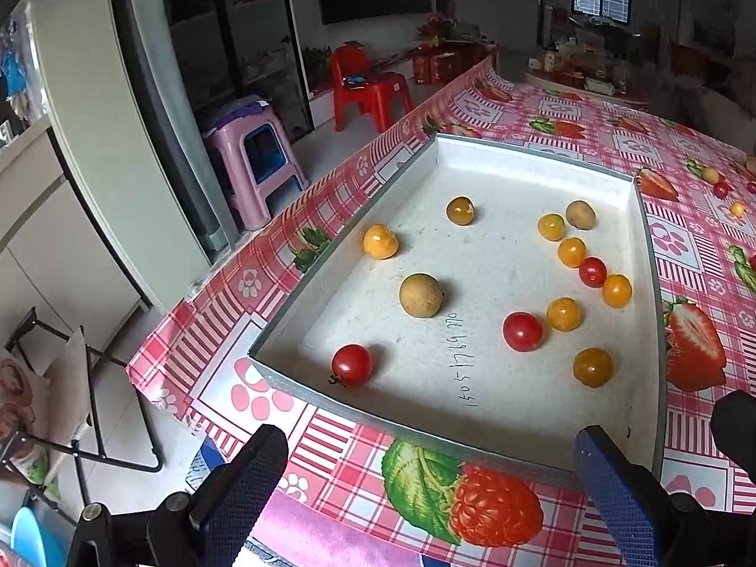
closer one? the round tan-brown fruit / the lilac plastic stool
the round tan-brown fruit

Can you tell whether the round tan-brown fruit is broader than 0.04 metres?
no

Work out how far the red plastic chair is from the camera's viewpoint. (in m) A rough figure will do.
about 1.6 metres

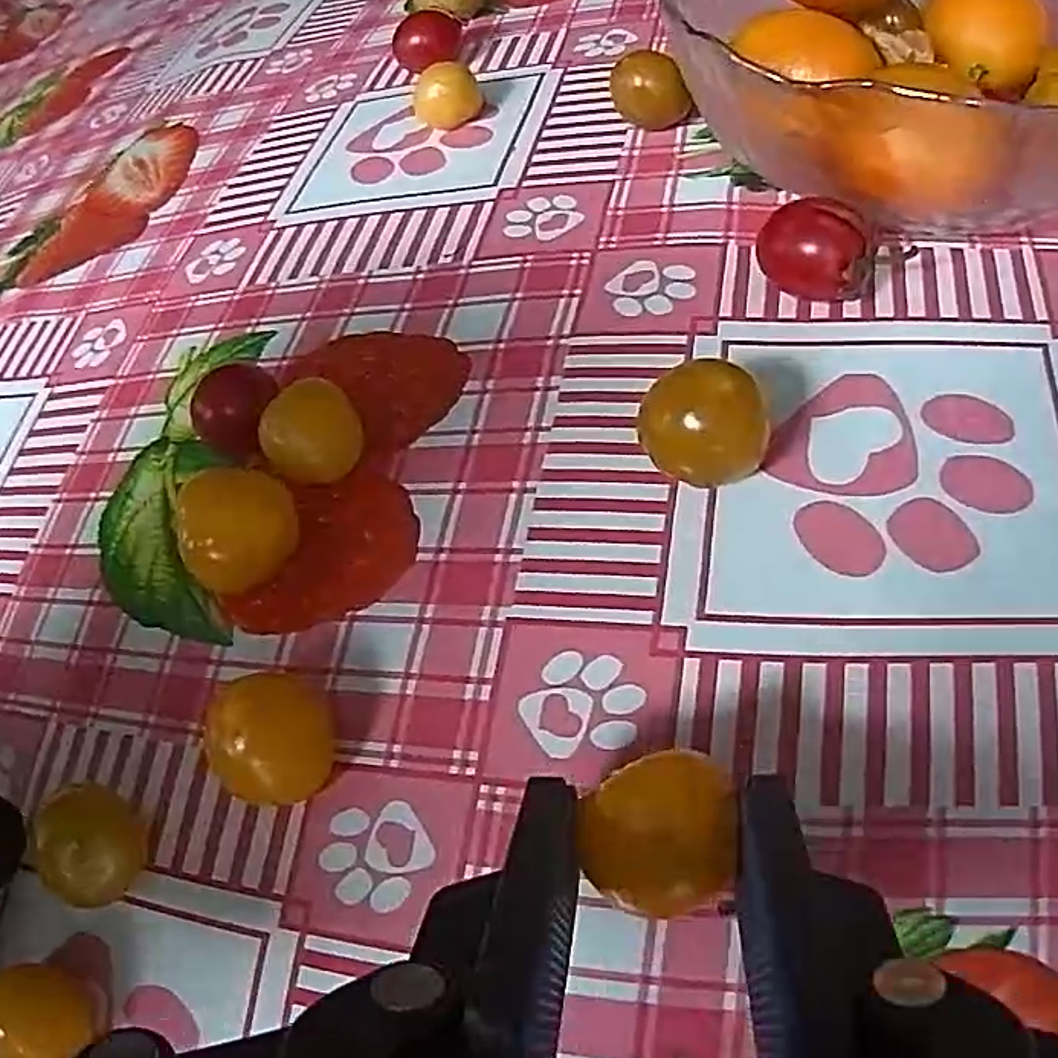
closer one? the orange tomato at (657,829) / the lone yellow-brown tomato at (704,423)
the orange tomato

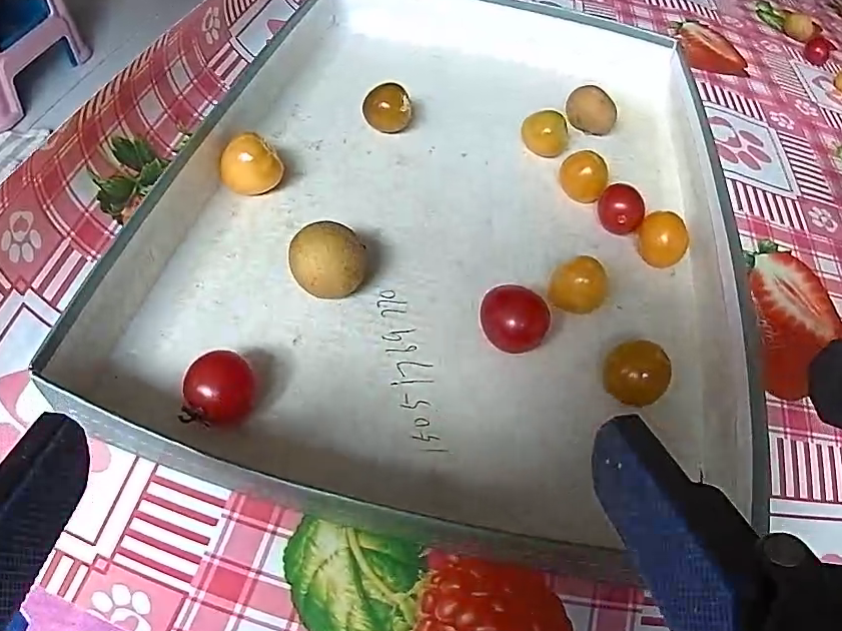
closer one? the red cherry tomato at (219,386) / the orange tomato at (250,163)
the red cherry tomato

